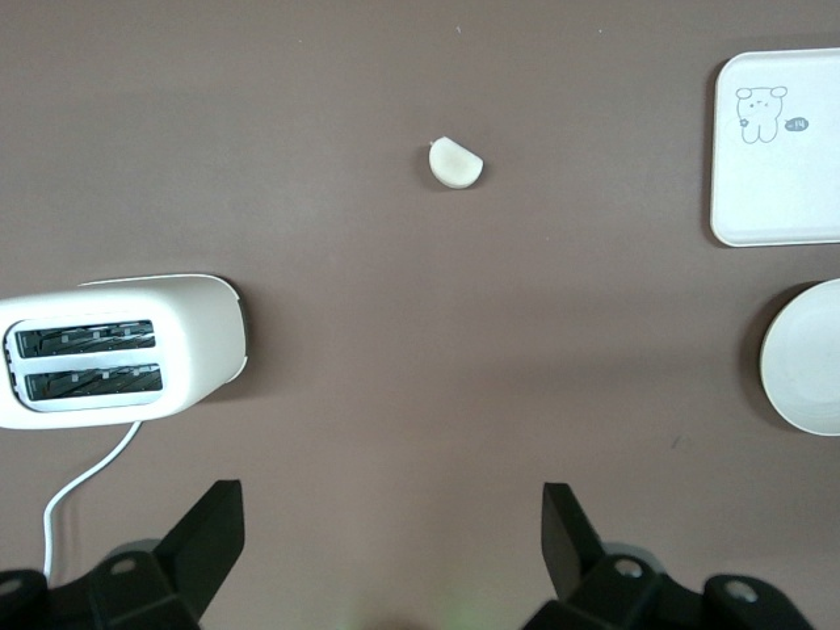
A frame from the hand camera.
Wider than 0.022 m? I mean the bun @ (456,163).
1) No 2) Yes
2)
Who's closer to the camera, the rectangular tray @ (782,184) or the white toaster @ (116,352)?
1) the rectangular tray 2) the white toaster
2)
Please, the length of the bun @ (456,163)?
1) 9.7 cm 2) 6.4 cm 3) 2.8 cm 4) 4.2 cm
2)
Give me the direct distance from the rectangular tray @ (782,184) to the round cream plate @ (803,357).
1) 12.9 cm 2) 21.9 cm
2)
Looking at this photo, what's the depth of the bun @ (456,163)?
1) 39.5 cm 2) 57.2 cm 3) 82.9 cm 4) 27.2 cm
2)
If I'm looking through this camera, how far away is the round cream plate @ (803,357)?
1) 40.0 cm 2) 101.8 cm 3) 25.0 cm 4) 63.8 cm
4)
